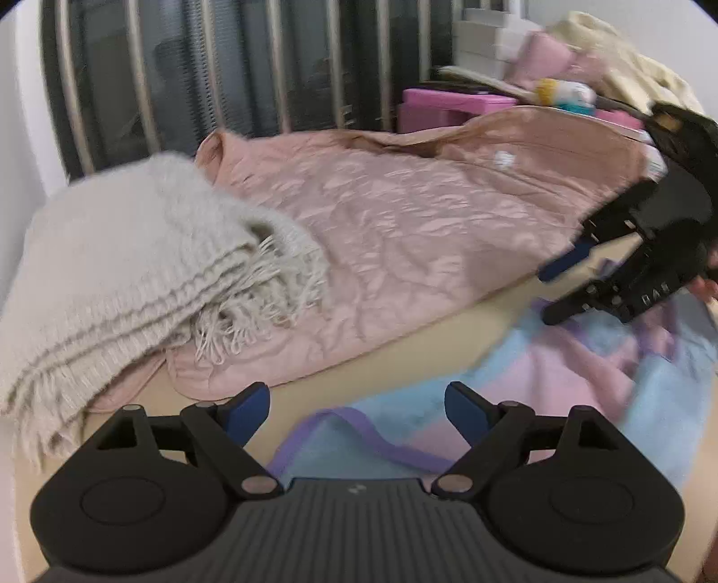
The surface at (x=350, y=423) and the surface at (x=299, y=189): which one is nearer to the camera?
The surface at (x=350, y=423).
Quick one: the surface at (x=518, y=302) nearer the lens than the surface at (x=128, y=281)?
No.
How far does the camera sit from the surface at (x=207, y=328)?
~0.252 m.
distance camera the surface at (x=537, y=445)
~0.082 m.
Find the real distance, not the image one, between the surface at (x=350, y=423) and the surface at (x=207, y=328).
~0.137 m.
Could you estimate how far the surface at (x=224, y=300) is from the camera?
~0.260 m.
